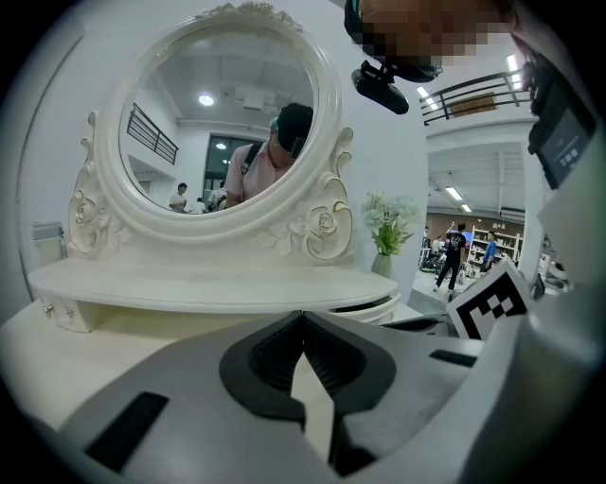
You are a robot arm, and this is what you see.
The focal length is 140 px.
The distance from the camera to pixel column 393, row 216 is 26 centimeters.
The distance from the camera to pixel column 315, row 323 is 8 centimeters.
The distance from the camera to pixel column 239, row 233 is 23 centimeters.
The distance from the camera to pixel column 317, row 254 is 31 centimeters.
